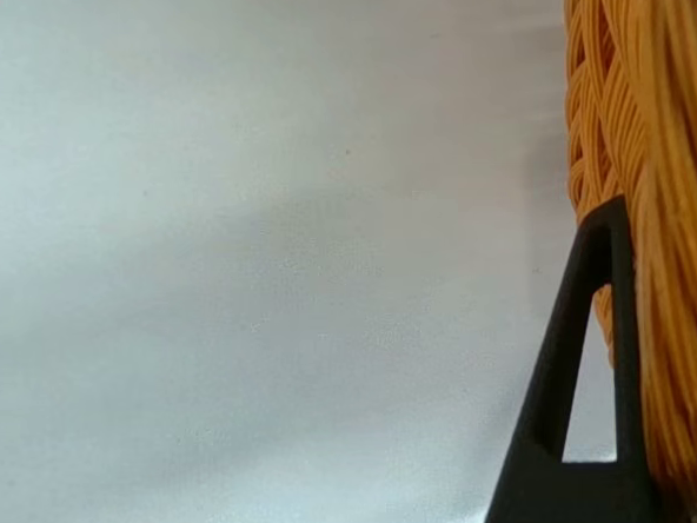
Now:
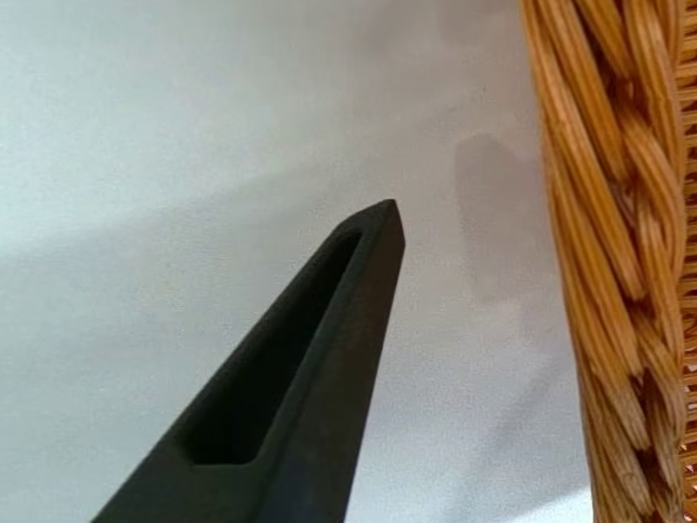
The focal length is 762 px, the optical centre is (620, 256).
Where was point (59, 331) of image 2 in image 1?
[32, 268]
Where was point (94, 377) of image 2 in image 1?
[71, 317]
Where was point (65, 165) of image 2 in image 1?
[31, 92]
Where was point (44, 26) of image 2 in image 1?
out of view
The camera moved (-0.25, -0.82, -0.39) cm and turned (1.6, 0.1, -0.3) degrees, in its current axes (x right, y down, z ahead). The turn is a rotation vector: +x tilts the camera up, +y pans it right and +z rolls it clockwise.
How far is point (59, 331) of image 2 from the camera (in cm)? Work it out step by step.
In image 1: (32, 268)
Lens distortion: too large to triangulate
Depth ≈ 13.5 cm
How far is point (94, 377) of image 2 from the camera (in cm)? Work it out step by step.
In image 1: (71, 317)
Lens distortion: too large to triangulate
Depth ≈ 14.2 cm
